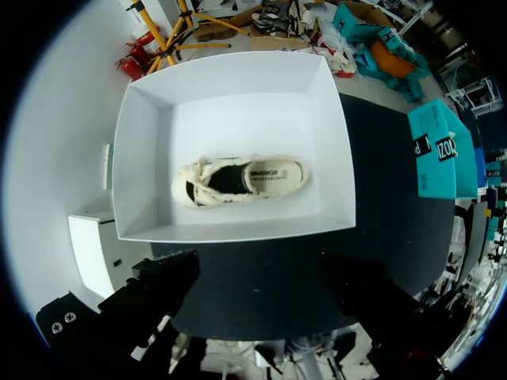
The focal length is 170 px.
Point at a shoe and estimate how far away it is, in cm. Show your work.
Pixel: (211, 181)
Opposite edges: (237, 157), (242, 201)
Span in pixels = sqrt((242 - 237)^2 + (201 - 157)^2) = 44 px
Physical span ≈ 6.7 cm
Distance = focal length * physical span / span in pixels = 170 * 6.7 / 44 = 25.9 cm
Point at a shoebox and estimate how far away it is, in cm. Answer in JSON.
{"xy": [261, 102], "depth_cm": 33.9}
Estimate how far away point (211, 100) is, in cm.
33.8
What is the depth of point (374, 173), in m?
0.347
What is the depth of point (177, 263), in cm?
7.8
